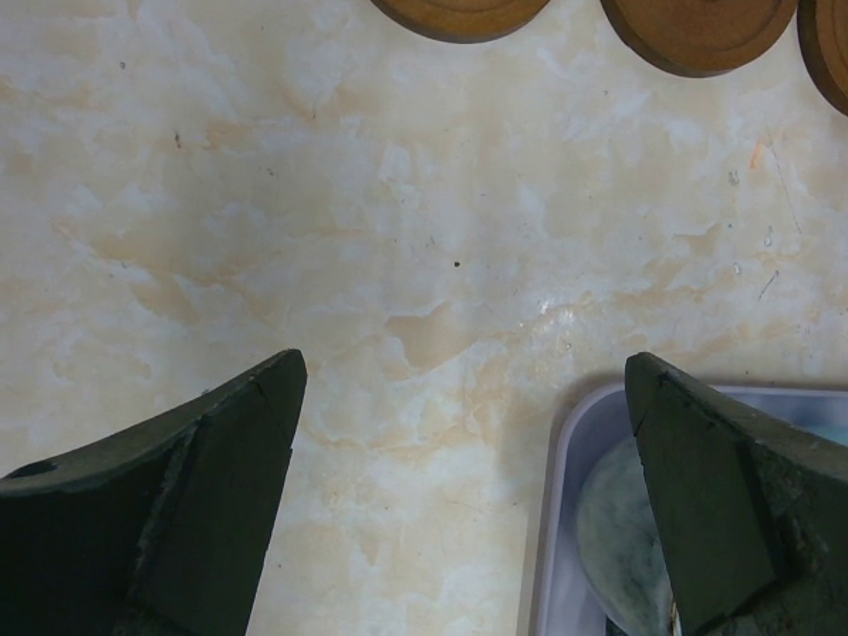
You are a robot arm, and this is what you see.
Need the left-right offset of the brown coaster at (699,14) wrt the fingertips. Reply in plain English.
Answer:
The arm's lateral step to align the jaws with the brown coaster at (699,14) is 112 millimeters to the right.
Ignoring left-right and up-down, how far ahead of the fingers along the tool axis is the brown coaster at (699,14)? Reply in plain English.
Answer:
The forward offset of the brown coaster at (699,14) from the gripper's fingertips along the gripper's axis is 195 millimeters.
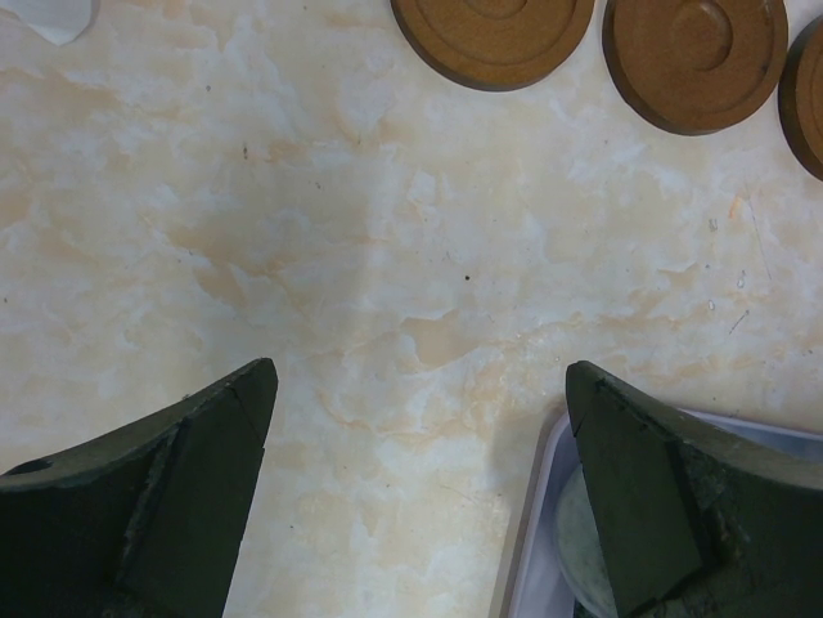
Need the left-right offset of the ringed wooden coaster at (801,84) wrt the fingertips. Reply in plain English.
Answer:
The arm's lateral step to align the jaws with the ringed wooden coaster at (801,84) is 219 millimeters to the right.
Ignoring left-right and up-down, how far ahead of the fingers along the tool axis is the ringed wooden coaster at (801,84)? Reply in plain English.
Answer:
The forward offset of the ringed wooden coaster at (801,84) from the gripper's fingertips along the gripper's axis is 206 millimeters.
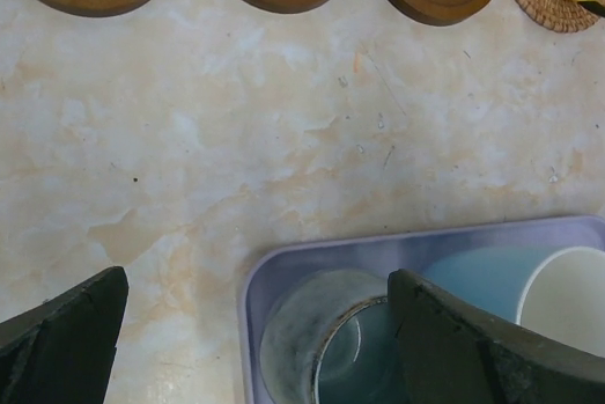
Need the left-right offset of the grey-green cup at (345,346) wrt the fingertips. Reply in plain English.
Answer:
The arm's lateral step to align the jaws with the grey-green cup at (345,346) is 55 millimeters to the right.
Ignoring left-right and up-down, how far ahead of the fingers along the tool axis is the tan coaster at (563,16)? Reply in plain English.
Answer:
The forward offset of the tan coaster at (563,16) from the gripper's fingertips along the gripper's axis is 270 millimeters.
